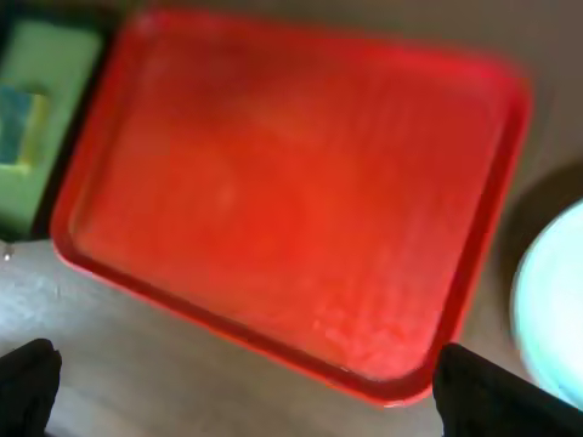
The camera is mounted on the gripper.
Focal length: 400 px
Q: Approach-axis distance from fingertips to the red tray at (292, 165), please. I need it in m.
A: 0.293 meters
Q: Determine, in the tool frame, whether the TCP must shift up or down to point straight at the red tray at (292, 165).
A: down
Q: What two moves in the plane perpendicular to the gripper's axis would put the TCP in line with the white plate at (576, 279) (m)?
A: 0.250 meters right, 0.095 meters down
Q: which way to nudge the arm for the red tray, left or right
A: right
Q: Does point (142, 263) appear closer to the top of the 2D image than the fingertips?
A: yes
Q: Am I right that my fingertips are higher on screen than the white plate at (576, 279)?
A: no
